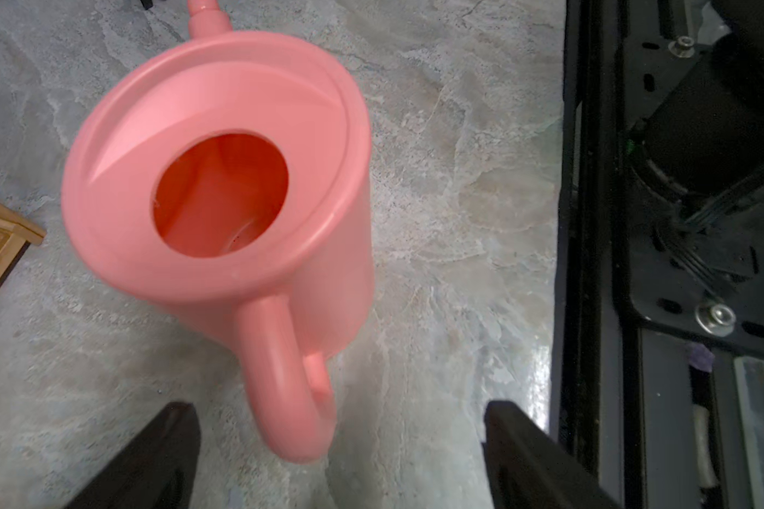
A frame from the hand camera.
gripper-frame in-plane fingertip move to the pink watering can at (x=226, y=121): 3.6 cm left, 5.9 cm up
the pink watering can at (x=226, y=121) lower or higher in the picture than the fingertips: higher
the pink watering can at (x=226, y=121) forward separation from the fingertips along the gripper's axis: 5.4 cm
